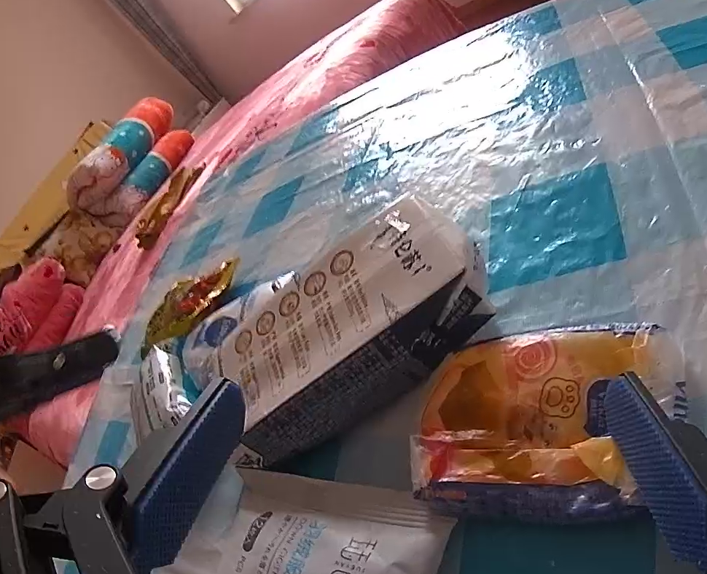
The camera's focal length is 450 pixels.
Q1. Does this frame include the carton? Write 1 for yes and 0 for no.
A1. 1

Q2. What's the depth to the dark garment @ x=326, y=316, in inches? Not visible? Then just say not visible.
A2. not visible

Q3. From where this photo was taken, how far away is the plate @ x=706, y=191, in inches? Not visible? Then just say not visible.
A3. not visible

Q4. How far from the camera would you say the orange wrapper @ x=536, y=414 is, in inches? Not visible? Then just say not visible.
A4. 4.5 inches

